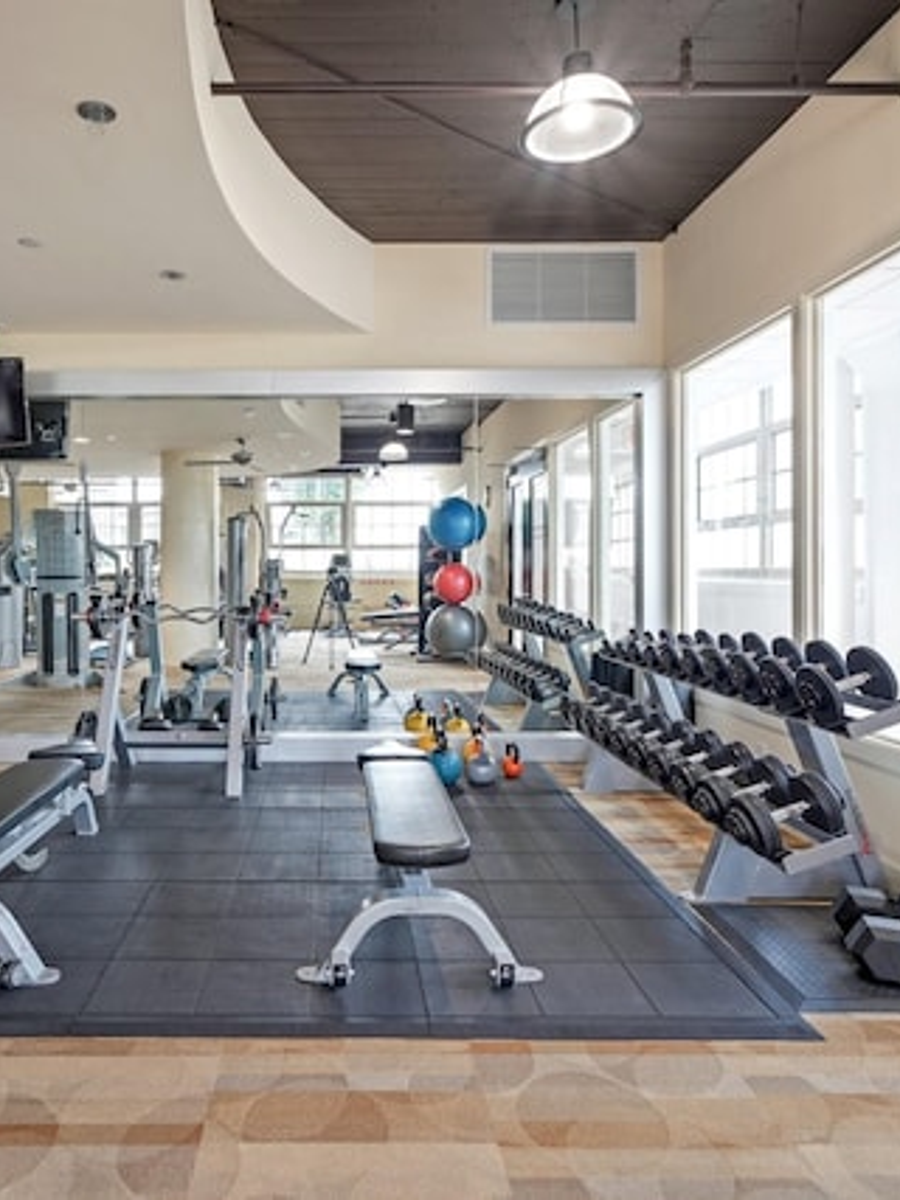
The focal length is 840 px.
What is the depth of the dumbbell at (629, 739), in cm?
343.4
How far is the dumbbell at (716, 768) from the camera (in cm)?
290.1
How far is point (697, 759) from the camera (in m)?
2.998
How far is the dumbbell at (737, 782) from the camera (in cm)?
272.3
